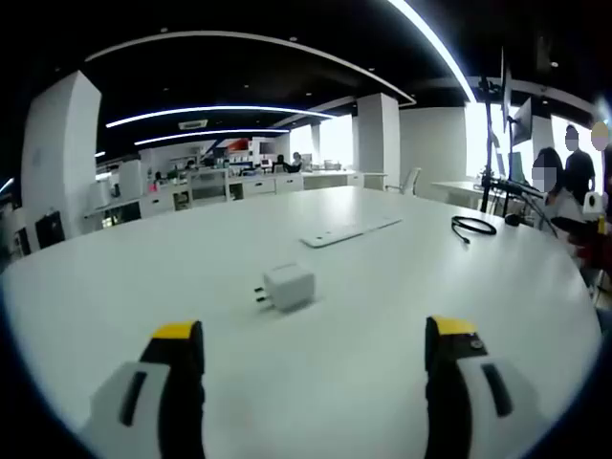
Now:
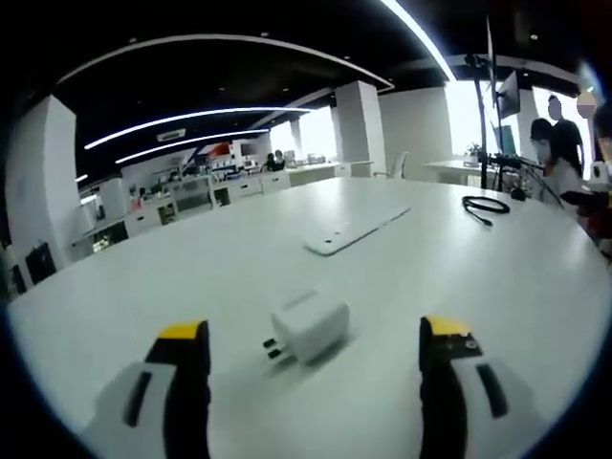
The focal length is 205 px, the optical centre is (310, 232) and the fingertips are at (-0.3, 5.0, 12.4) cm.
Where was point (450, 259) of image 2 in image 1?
[424, 268]
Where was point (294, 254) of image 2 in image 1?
[290, 244]
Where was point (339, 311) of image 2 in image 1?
[308, 278]
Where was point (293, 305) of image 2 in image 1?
[279, 270]
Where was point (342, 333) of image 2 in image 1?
[310, 296]
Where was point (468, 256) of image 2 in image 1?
[440, 267]
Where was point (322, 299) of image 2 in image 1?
[300, 269]
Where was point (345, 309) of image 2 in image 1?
[314, 277]
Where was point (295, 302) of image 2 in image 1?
[281, 269]
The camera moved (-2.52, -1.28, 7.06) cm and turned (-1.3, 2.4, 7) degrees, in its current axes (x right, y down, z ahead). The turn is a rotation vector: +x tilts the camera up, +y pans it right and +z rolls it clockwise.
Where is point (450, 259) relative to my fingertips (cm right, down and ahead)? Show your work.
Same point in image 1: (424, 268)
Lens distortion: too large to triangulate
Depth by eye ~ 21.9 cm
Right of the camera ~ 18.2 cm
Down from the camera ~ 3.5 cm
Offset = (right, down, depth) - fingertips = (18.2, 3.5, 21.9) - (-0.3, 5.0, 12.4) = (18.5, -1.5, 9.5) cm
Between the fingers? no
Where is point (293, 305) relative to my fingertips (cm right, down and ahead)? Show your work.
Same point in image 1: (279, 270)
Lens distortion: small
With the camera's turn undone = (279, 270) rotated by (1.3, -2.4, -7) degrees = (275, 269)
Parallax in y = 269 - 305 = -36 px
Pixels from centre = 269 - 232 = 37 px
Depth = (focal length * move down - pixels from centre * move ahead) / parallax = (205 * (-1.28) - 37 * 7.06) / (-36) = (-262.4 - 261.22) / (-36) = -523.62 / (-36) = 14.5 cm
Right of the camera ~ -1.3 cm
Down from the camera ~ 5.4 cm
Offset = (right, down, depth) - fingertips = (-1.3, 5.4, 14.5) - (-0.3, 5.0, 12.4) = (-1.0, 0.4, 2.1) cm
Between the fingers? no
